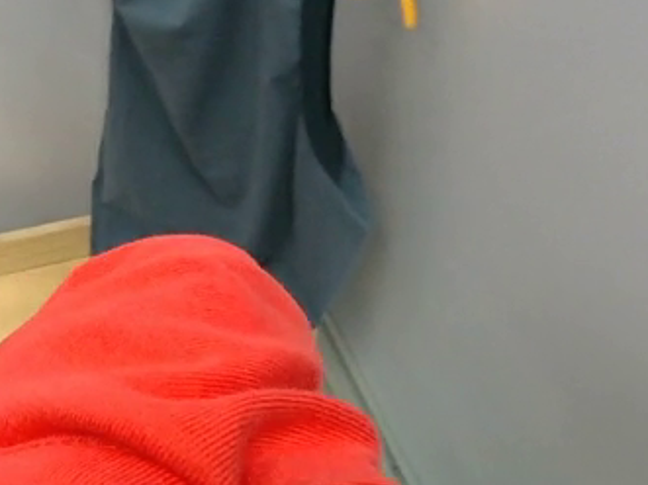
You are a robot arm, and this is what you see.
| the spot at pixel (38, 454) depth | 8.5 centimetres |
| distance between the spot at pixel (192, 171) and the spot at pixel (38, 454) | 61.4 centimetres |
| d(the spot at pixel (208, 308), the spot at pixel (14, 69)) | 71.6 centimetres |
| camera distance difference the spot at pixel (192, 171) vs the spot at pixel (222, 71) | 11.0 centimetres |
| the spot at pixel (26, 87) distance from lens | 75.9 centimetres |
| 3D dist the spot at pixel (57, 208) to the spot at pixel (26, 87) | 16.5 centimetres |
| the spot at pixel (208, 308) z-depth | 11.4 centimetres |
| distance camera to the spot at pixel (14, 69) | 74.2 centimetres |
